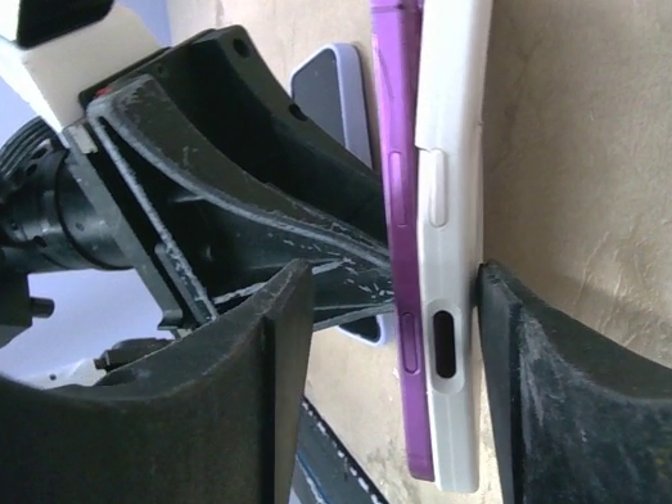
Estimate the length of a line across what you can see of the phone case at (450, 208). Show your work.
Physical size ≈ 1.6 cm
Edges: (418, 207), (481, 209)
Size in pixels = √((481 - 418)² + (209 - 207)²) = 63 px
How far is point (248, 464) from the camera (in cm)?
8.3
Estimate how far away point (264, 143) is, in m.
0.215
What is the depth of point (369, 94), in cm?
26.5
